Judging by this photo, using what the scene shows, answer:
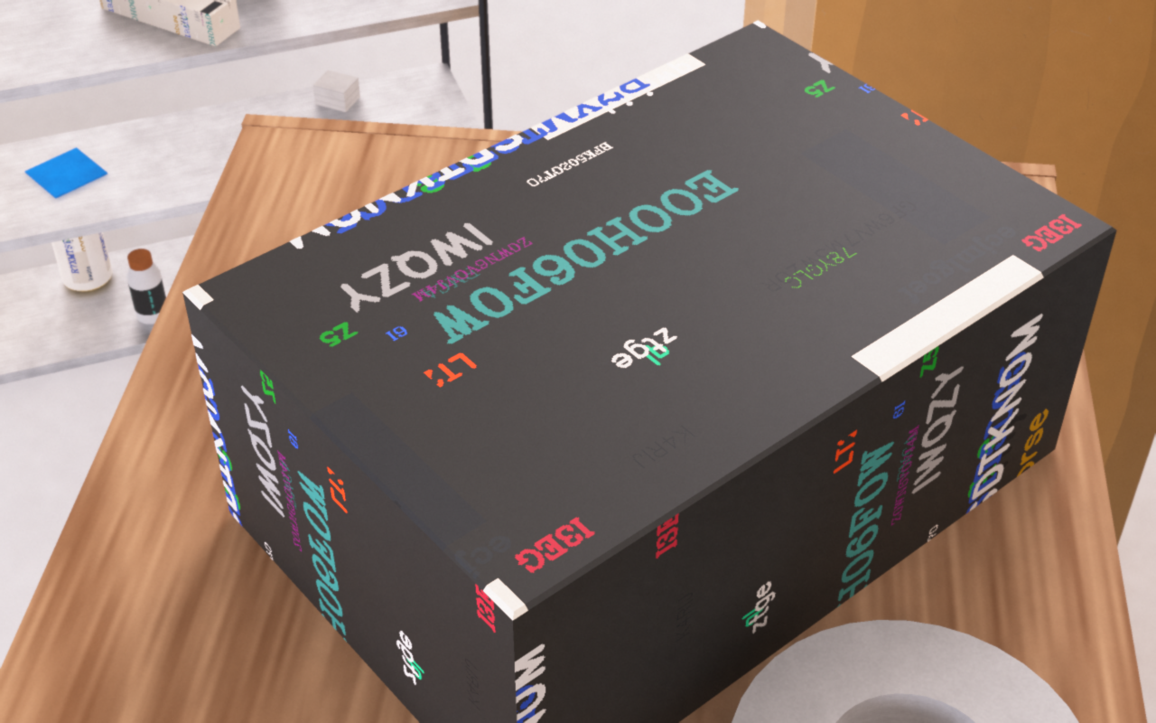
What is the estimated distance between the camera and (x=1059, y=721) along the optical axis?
301 millimetres

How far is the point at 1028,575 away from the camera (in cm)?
35.1

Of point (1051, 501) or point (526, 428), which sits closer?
point (526, 428)

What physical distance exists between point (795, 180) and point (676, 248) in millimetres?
34

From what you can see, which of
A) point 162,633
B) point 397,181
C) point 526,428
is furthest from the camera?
point 397,181

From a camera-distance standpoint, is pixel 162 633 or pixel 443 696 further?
pixel 162 633

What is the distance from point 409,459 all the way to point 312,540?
0.162ft

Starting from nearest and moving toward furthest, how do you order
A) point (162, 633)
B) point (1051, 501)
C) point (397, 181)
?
point (162, 633) < point (1051, 501) < point (397, 181)

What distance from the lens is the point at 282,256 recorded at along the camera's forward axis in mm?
327

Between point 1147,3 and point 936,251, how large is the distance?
29.31 inches

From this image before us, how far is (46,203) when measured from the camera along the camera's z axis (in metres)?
2.008

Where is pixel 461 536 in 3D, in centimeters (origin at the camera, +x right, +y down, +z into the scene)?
(-1.9, 2.9, 27.3)

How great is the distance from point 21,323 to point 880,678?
2.007 m

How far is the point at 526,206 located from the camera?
338 millimetres

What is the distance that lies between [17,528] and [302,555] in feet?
5.558

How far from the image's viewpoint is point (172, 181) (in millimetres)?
2042

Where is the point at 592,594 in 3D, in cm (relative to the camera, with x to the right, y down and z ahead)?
(0.2, 3.9, 27.4)

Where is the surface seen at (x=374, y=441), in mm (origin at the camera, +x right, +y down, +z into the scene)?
(-36, 14, 289)

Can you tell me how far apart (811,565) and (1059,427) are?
83 mm

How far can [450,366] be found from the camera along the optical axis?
11.94 inches

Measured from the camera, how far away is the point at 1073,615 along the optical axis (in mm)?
343

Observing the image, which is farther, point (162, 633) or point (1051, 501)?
point (1051, 501)

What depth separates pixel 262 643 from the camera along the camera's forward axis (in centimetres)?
33.8
